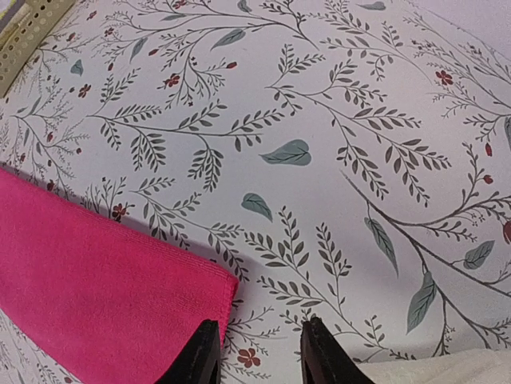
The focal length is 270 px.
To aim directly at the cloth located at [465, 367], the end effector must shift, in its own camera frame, down.
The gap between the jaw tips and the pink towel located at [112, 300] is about 13.5 centimetres.
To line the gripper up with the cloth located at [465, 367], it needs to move 13.5 centimetres to the right.
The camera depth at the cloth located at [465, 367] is 11.4 centimetres.
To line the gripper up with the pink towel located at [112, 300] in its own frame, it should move 10.7 centimetres to the left and 5.8 centimetres down.
